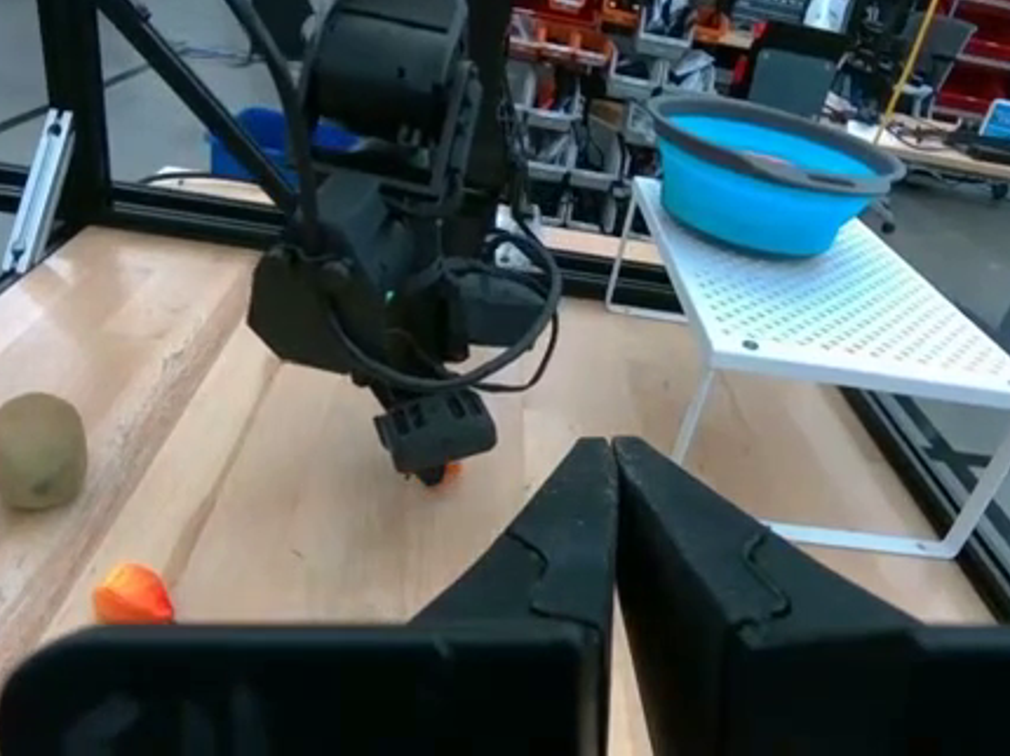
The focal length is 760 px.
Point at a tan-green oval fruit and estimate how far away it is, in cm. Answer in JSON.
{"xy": [36, 430], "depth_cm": 40.9}
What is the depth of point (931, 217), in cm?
426.5
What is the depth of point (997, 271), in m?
3.646
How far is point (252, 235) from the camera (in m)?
0.731
